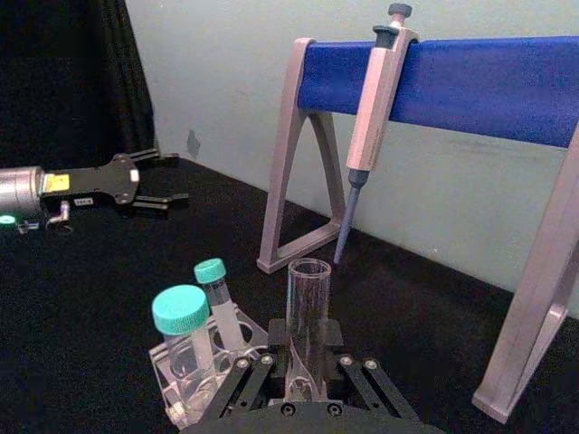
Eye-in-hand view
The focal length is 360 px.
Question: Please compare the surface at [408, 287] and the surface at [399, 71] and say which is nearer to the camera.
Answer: The surface at [399, 71].

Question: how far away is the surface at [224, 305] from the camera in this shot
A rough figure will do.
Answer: About 10 inches.

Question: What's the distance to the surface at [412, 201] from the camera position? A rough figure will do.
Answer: About 19 inches.

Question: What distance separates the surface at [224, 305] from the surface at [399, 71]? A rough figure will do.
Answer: About 9 inches.

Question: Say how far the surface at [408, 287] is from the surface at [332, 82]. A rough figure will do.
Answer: About 10 inches.

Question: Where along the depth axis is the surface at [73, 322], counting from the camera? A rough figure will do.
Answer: About 16 inches.

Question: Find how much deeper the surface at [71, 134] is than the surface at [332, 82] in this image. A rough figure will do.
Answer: About 21 inches.

